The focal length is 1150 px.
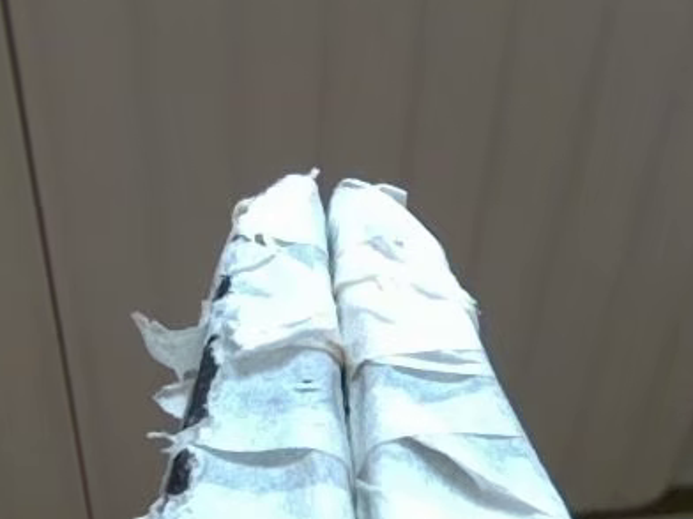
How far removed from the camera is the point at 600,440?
82.7cm

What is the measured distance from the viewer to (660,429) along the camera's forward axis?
2.713ft

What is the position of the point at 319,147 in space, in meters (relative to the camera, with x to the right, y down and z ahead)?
(-0.017, -0.059, 0.616)

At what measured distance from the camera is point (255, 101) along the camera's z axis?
0.59 metres

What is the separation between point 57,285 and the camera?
652mm

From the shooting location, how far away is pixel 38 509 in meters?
0.79

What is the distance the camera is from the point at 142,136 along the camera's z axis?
1.943 feet

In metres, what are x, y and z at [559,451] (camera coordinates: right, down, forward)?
(0.147, 0.137, 0.829)

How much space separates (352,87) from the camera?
593 millimetres

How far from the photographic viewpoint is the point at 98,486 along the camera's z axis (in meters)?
0.78

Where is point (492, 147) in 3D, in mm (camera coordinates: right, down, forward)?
(76, -60, 635)

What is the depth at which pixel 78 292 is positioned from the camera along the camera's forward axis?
0.66 metres
